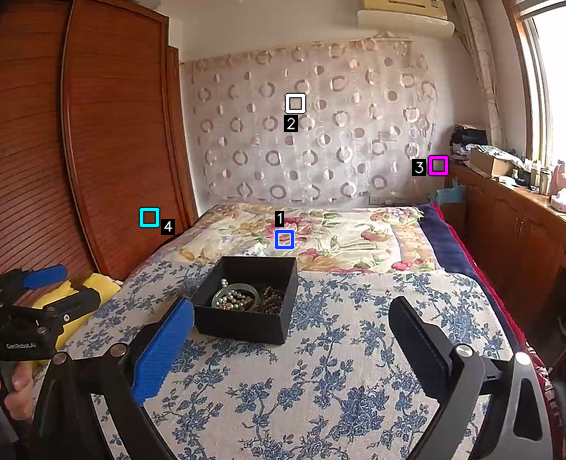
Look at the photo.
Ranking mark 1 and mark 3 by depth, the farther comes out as mark 3.
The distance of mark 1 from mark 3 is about 5 feet.
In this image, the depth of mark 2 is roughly 6 feet.
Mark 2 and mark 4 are 5 feet apart.
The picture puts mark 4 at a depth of 4 feet.
